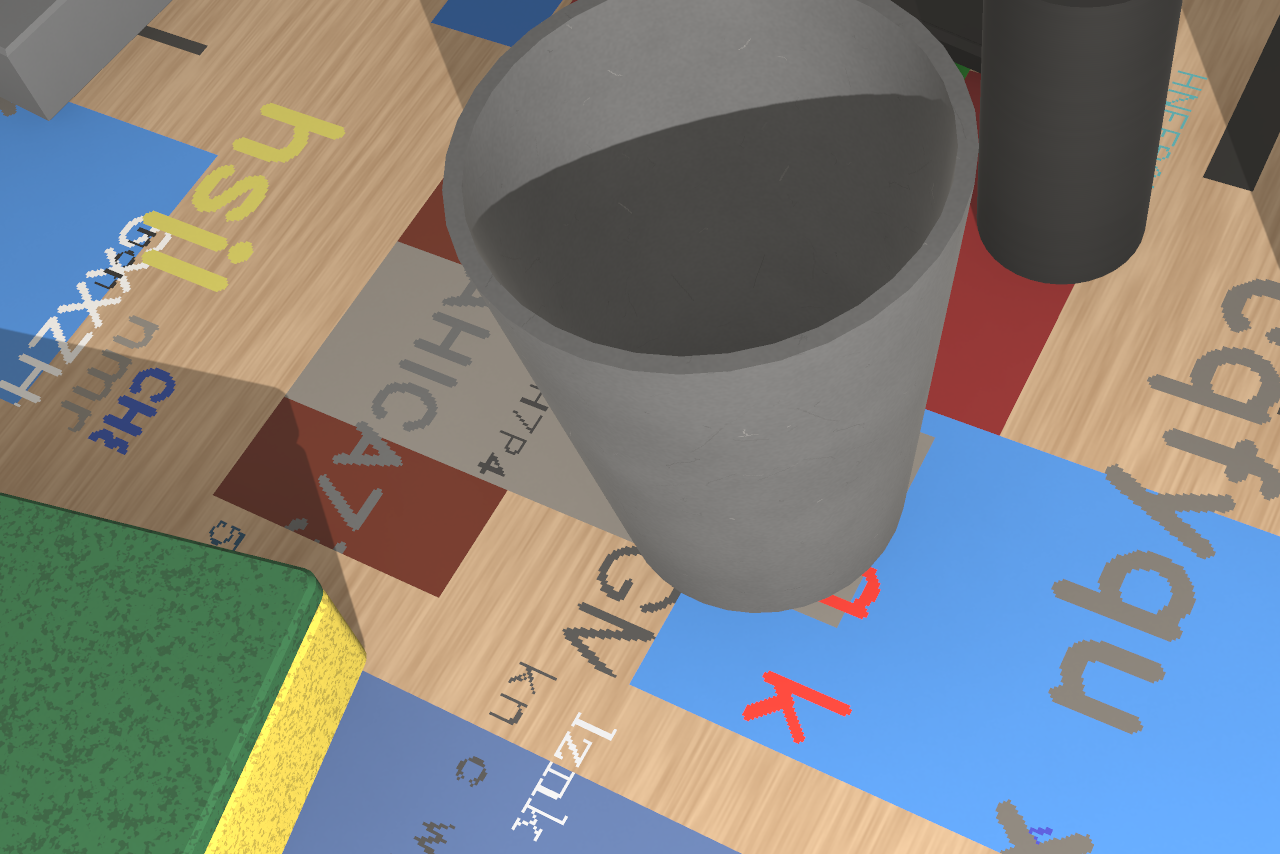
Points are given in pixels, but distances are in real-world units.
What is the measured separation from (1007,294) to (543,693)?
0.127m

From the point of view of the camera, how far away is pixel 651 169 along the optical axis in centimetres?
30.0

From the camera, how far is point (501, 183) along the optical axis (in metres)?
0.272

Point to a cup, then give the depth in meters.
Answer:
[723,246], 0.318 meters

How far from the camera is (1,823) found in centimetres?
28.2

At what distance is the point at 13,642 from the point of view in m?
0.301

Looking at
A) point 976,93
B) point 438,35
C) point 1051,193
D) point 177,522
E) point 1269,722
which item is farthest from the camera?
point 438,35

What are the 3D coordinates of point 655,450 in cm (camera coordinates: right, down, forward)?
(0.2, 0.4, 25.8)

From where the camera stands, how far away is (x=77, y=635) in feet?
0.983

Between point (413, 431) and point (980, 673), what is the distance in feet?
0.417

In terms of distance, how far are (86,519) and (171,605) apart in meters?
0.027

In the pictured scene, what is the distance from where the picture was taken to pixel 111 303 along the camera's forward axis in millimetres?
386

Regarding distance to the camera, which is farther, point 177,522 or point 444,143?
point 444,143

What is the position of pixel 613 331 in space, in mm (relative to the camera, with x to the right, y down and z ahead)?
(-5, -18, 317)

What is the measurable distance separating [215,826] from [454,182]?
0.115 meters

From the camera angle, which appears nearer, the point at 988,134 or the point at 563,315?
the point at 563,315

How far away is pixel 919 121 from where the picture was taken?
0.266 meters

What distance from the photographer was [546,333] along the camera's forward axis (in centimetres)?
23.8
